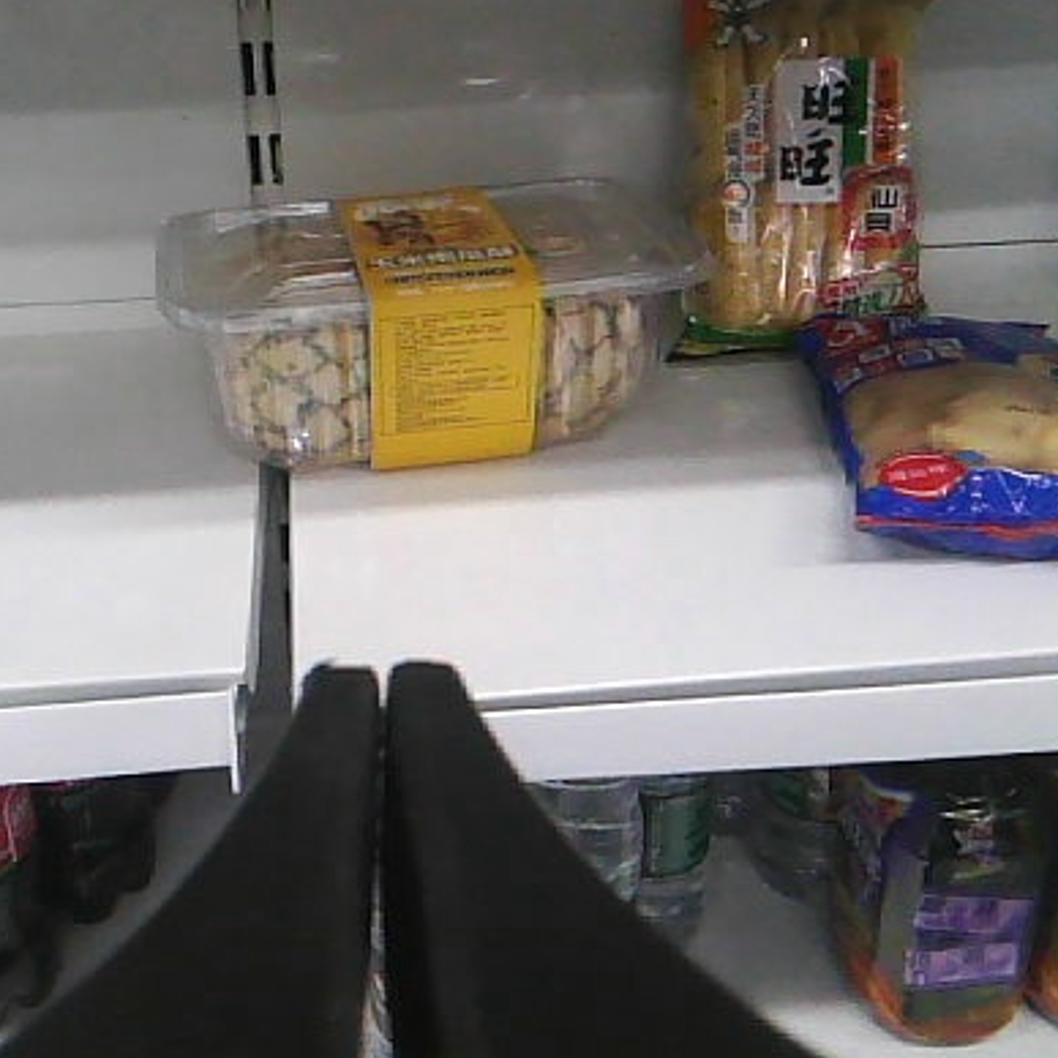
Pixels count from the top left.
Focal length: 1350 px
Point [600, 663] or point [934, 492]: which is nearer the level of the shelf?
Point [600, 663]
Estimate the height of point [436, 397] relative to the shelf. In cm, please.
About 4.1 centimetres
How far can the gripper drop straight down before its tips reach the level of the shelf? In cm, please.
About 20.6 centimetres
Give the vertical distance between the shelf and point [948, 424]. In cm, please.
About 3.6 centimetres
